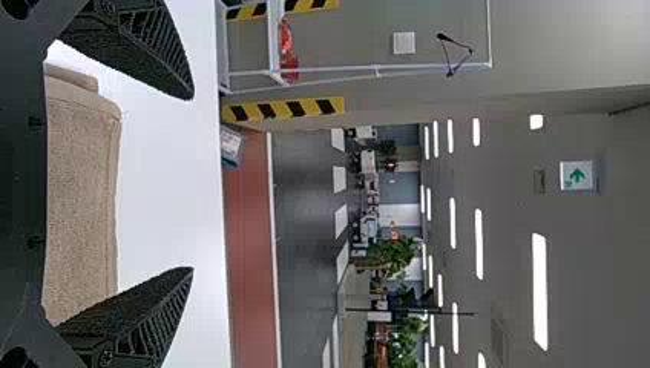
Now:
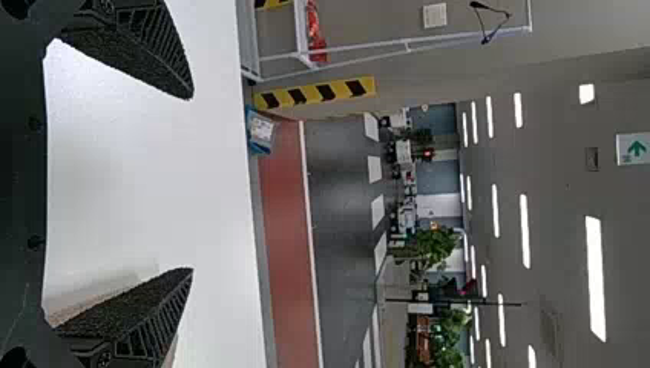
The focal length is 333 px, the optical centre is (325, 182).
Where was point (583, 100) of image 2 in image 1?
[533, 126]
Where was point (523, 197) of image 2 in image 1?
[478, 211]
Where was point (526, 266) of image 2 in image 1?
[479, 277]
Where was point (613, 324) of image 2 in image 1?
[555, 335]
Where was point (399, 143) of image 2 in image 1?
[364, 153]
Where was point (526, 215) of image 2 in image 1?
[481, 229]
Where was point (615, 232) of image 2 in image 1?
[558, 249]
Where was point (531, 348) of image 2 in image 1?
[481, 355]
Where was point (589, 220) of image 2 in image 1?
[536, 237]
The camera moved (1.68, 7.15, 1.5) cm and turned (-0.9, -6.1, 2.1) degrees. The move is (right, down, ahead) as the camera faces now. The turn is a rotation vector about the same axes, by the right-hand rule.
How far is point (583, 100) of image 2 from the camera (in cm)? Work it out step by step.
Same point in image 1: (533, 126)
Lens distortion: small
Corrected for the turn = (533, 126) rotated by (0.9, 6.1, -2.1) degrees = (584, 107)
Disparity in y = 107 - 100 = 7 px, too small to triangulate
Depth by eye ≈ 334.2 cm
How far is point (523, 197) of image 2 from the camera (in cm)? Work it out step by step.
Same point in image 1: (478, 211)
Lens distortion: small
Corrected for the turn = (478, 211) rotated by (0.9, 6.1, -2.1) degrees = (524, 201)
Disparity in y = 201 - 197 = 4 px, too small to triangulate
Depth by eye ≈ 569.9 cm
